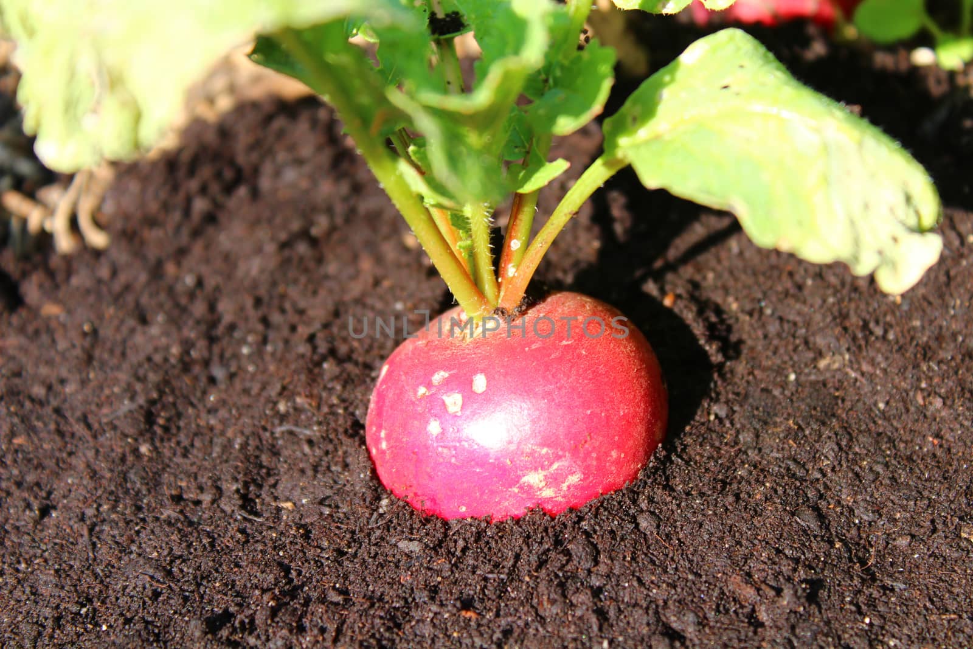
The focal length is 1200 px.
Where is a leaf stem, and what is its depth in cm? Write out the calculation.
Location: (388, 175)
Opposite edges: (291, 29), (480, 313)
Size in the image = sqrt((480 - 291)**2 + (313 - 29)**2) = 341 px
True size ~ 4.0 cm
Distance from the camera = focal length * true size / size in the image = 1200 * 4.0 / 341 = 14.1 cm
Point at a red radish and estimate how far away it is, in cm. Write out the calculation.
Location: (518, 410)
Opposite edges: (369, 442), (661, 381)
Size in the image = sqrt((661 - 369)**2 + (442 - 381)**2) = 298 px
True size ~ 3.8 cm
Distance from the camera = focal length * true size / size in the image = 1200 * 3.8 / 298 = 15.3 cm
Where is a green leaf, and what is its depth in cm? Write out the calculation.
Location: (779, 160)
Opposite edges: (640, 87), (940, 248)
Size in the image = sqrt((940 - 640)**2 + (248 - 87)**2) = 340 px
True size ~ 3.8 cm
Distance from the camera = focal length * true size / size in the image = 1200 * 3.8 / 340 = 13.4 cm
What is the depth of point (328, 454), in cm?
17.3
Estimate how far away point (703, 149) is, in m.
0.135
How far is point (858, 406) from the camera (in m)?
0.169
